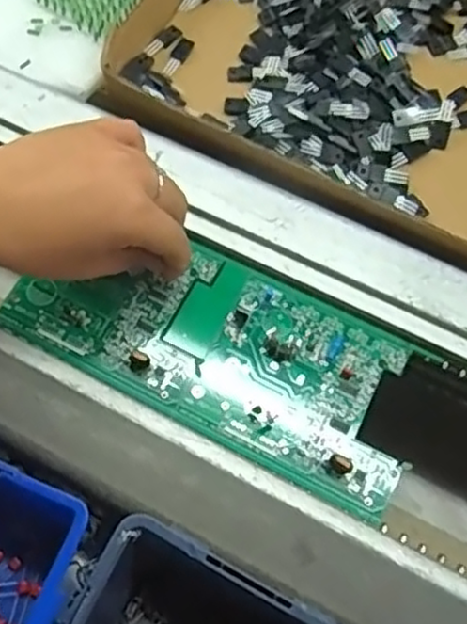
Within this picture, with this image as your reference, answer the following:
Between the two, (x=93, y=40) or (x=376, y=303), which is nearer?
(x=376, y=303)

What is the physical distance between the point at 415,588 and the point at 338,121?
9.93 inches

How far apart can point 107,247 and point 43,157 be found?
0.160 ft

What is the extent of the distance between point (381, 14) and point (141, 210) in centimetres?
23.9

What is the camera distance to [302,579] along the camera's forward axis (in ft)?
1.00

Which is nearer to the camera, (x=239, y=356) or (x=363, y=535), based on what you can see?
(x=363, y=535)

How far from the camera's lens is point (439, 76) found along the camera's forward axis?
1.446 feet

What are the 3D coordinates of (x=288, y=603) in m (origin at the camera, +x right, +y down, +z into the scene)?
(0.022, 0.123, 0.294)

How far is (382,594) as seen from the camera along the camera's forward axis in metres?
0.31

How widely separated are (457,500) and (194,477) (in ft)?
0.68

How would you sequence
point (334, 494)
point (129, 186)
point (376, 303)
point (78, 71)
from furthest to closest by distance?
point (78, 71) → point (376, 303) → point (334, 494) → point (129, 186)

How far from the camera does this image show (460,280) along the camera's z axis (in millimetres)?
376

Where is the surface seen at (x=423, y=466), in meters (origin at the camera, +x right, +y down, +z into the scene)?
(0.119, 0.098, 0.454)

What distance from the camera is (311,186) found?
38.7 centimetres

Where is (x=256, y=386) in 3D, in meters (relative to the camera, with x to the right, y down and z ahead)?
(0.011, 0.038, 0.353)

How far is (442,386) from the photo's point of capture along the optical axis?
1.296ft

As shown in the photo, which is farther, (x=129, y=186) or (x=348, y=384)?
(x=348, y=384)

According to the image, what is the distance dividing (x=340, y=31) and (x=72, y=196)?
232 mm

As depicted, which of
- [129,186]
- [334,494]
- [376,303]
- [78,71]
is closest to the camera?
[129,186]

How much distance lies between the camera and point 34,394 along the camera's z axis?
323 mm

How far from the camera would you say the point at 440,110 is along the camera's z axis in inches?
16.70

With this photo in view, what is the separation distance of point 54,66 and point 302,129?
0.16 m

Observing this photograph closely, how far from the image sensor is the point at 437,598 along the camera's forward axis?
12.19 inches
